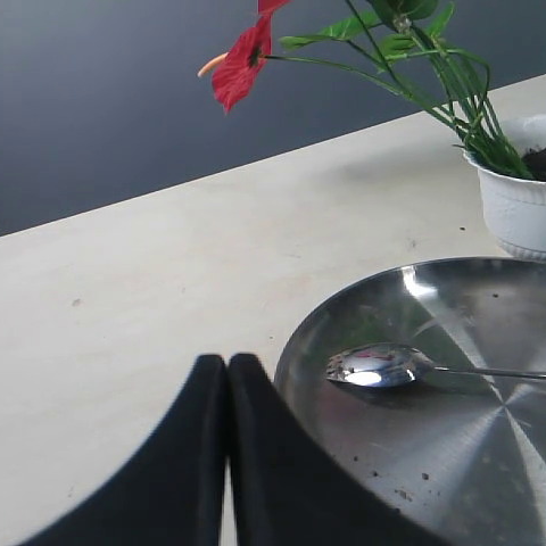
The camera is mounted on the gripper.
What does the red bloom at (233, 80) measure across?
(1) 0.03 m (2) 0.07 m (3) 0.02 m (4) 0.15 m
=> 1
Please report the distance between the lens and the pot.
(1) 0.42 m (2) 0.22 m
=> 1
How long is the red bloom at (233, 80) physically?
(1) 0.14 m (2) 0.23 m (3) 0.08 m (4) 0.37 m
=> 3
Tell me how far into the scene the red bloom at (233, 80) sits, measured from the camera.
(1) 0.32 m (2) 0.19 m (3) 0.53 m
=> 3
What's the z-distance of the spoon from the camera?
(1) 3.25 m (2) 0.36 m (3) 1.56 m (4) 0.75 m
=> 2
What's the distance between the spoon at (377, 364) and the pot at (536, 218)?
(1) 0.63 m (2) 0.33 m (3) 0.18 m (4) 0.09 m
=> 3
